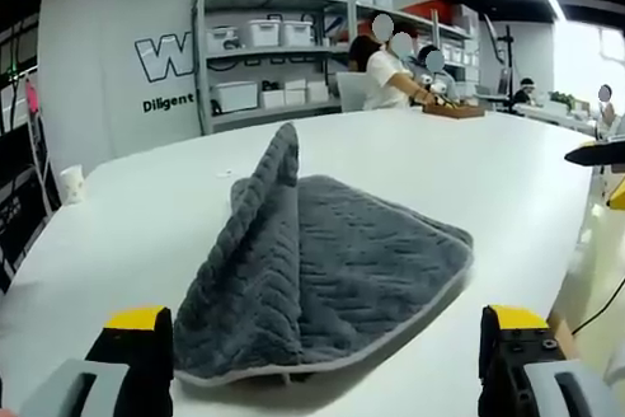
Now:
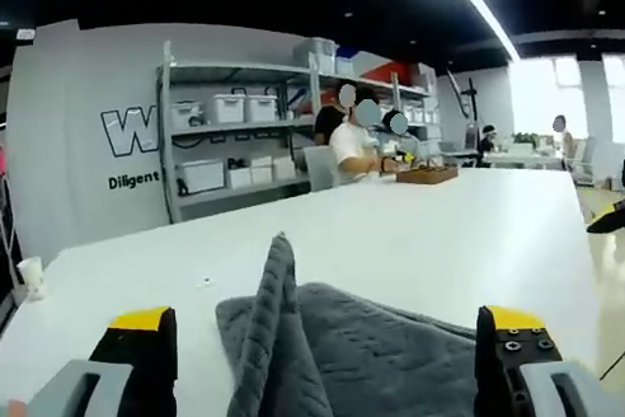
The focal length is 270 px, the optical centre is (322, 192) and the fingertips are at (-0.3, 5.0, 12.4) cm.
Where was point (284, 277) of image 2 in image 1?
[286, 153]
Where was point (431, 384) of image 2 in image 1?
[388, 252]
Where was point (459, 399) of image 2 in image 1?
[407, 268]
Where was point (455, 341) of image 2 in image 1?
[423, 227]
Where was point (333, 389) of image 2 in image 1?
[307, 243]
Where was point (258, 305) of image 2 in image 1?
[259, 164]
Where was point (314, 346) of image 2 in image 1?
[302, 213]
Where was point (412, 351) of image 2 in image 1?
[381, 227]
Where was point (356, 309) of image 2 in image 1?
[347, 194]
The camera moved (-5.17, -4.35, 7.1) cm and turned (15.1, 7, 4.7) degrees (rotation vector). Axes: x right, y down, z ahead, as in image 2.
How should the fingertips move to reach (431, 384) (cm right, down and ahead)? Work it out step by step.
Same point in image 1: (388, 252)
Lens distortion: too large to triangulate
Depth by eye: about 17.9 cm
Right of the camera: about 9.6 cm
Down from the camera: about 16.9 cm
Offset = (right, down, depth) - fingertips = (9.6, 16.9, 17.9) - (-0.3, 5.0, 12.4) = (9.9, 11.9, 5.5) cm
Is that point where the fingertips would close? no
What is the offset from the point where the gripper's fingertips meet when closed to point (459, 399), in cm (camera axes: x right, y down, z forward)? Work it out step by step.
Same point in image 1: (407, 268)
Lens distortion: too large to triangulate
Depth by eye: about 15.3 cm
Right of the camera: about 11.4 cm
Down from the camera: about 17.3 cm
Offset = (right, down, depth) - fingertips = (11.4, 17.3, 15.3) - (-0.3, 5.0, 12.4) = (11.7, 12.3, 2.9) cm
Is that point where the fingertips would close? no
